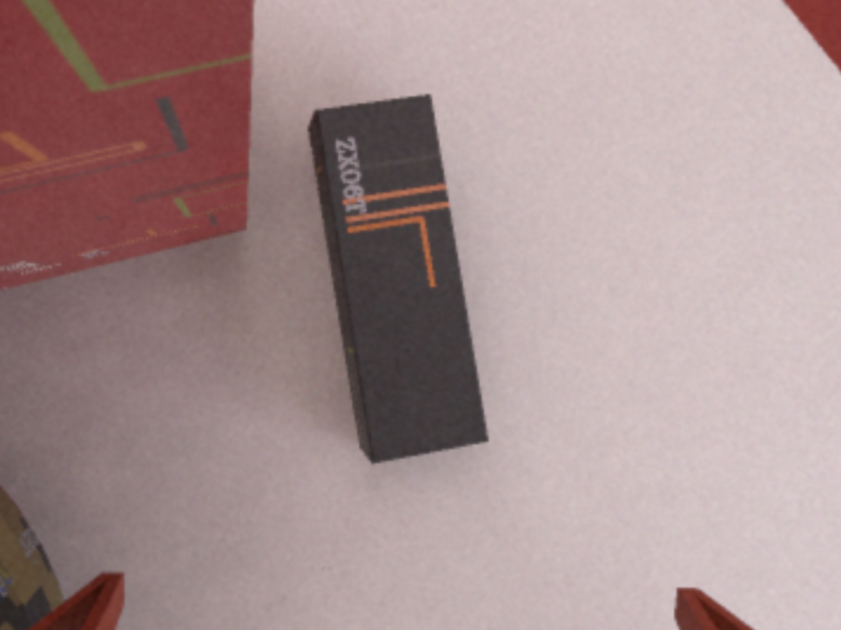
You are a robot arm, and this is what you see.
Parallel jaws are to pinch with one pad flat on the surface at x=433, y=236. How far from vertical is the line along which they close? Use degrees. 0
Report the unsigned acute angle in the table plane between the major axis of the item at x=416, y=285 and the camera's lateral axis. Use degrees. 81
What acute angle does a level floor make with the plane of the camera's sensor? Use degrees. 10
